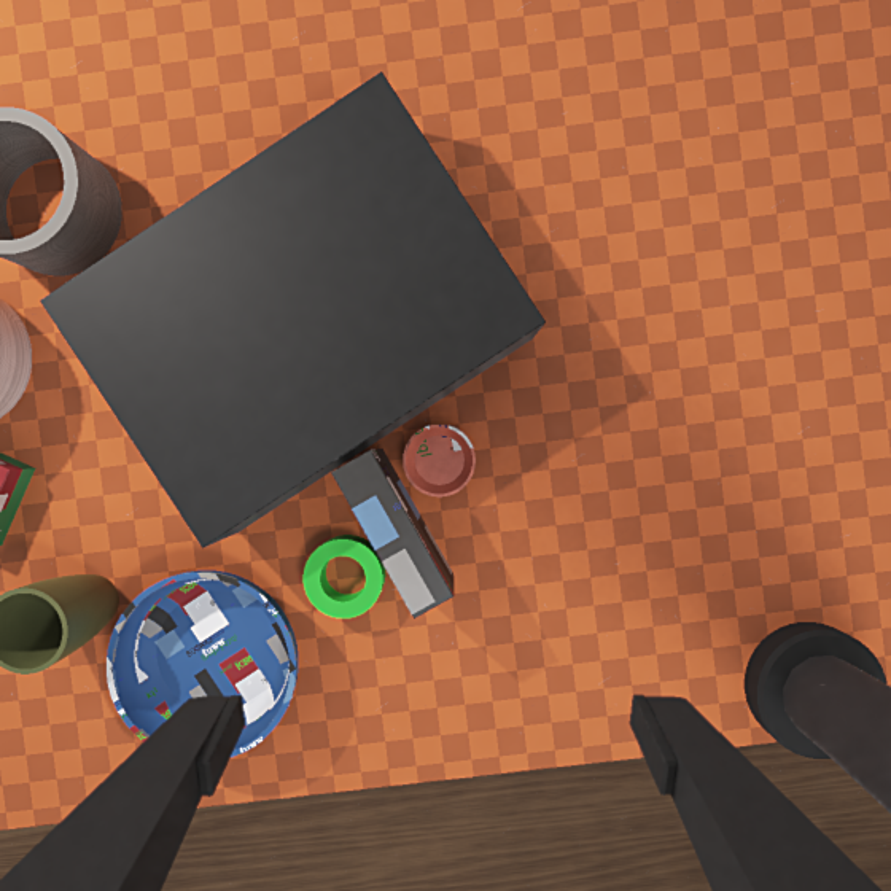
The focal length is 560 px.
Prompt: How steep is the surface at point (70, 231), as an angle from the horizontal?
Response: 89 degrees

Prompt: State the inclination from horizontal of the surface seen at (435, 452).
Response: 0 degrees

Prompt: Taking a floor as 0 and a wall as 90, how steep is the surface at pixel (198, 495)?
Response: 0 degrees

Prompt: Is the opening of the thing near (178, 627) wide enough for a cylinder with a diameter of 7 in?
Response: Nope

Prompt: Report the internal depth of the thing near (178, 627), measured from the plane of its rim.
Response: 1 in

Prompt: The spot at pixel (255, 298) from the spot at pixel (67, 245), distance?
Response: 6 in

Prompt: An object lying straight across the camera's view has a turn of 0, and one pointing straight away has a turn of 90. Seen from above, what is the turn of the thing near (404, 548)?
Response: 60 degrees

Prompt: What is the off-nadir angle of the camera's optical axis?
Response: 1 degree

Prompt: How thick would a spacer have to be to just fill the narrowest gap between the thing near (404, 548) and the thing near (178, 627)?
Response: 3 in

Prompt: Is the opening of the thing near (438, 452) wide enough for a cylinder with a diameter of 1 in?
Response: Yep

